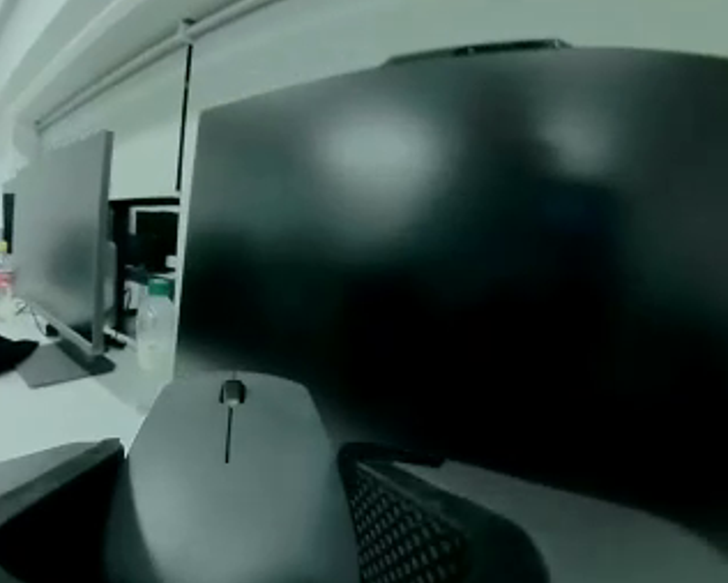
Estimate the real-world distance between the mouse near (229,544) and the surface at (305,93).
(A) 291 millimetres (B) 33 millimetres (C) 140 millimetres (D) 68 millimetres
A

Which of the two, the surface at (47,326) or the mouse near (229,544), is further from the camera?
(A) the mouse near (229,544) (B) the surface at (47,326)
B

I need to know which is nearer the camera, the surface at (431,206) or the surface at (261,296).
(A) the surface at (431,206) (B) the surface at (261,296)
A

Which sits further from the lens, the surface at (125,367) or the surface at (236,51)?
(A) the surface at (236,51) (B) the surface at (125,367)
A

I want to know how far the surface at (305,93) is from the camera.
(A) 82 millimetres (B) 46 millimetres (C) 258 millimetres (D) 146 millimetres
C

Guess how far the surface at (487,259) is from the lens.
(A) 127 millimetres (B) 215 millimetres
B

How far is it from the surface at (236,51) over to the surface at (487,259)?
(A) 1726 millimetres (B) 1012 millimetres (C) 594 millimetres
B

